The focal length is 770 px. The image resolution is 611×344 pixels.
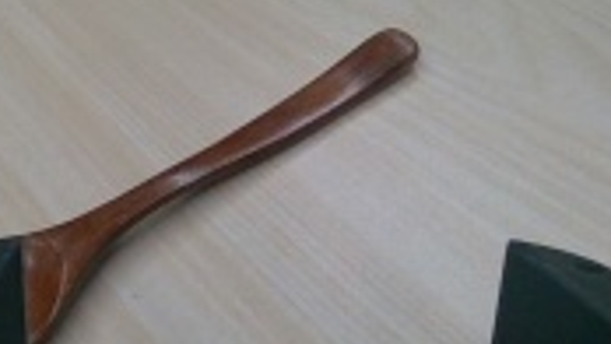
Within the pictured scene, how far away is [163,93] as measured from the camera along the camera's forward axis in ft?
0.76

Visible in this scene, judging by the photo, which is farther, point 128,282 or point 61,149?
point 61,149

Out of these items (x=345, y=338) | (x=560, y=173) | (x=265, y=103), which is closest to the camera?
(x=345, y=338)

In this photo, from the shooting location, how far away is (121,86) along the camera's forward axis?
0.24 metres

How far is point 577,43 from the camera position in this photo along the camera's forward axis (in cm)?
23.6

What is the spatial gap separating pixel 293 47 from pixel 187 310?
9.5 cm

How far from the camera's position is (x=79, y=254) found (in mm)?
184

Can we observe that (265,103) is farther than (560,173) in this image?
Yes

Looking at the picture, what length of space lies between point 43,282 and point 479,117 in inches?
4.91

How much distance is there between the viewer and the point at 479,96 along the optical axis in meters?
0.23

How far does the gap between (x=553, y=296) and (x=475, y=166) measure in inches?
4.69

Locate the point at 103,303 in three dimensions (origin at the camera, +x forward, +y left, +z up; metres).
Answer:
(0.186, 0.051, -0.033)

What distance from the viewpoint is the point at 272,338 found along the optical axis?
0.18m

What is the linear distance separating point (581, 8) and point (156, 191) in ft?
0.46

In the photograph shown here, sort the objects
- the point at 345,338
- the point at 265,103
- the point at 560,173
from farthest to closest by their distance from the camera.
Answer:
the point at 265,103 > the point at 560,173 > the point at 345,338

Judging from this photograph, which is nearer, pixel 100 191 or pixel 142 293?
pixel 142 293

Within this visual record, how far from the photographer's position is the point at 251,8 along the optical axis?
0.838 ft

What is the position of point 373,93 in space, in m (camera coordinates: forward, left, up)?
(0.226, -0.018, 0.022)

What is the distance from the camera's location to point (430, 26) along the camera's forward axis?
24.4cm

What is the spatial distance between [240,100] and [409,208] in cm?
6.2

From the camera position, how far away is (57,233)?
0.614 feet

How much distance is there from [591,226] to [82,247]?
0.407 ft

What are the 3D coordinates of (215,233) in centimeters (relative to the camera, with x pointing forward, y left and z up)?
(19.9, 2.4, -1.6)
